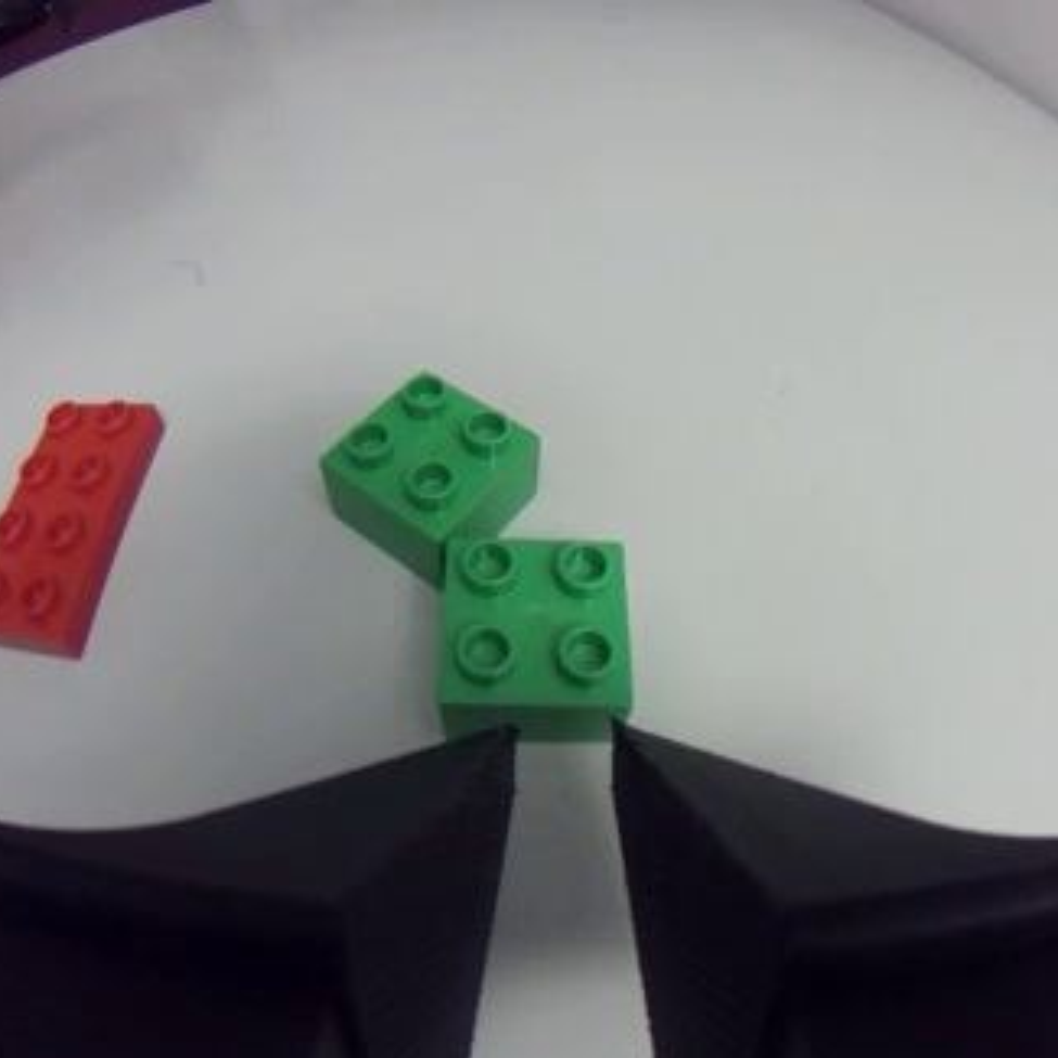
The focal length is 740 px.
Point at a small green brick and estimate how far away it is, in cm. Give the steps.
Position in the image: (431, 467)
Edges: (369, 535), (494, 410)
Apparent size = √((494 - 369)² + (535 - 410)²) = 177 px
Actual size ≈ 3.4 cm
Depth = focal length × actual size / apparent size = 740 × 3.4 / 177 = 14.2 cm
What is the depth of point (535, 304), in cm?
19.5
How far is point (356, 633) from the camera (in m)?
0.14
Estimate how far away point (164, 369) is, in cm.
17.2
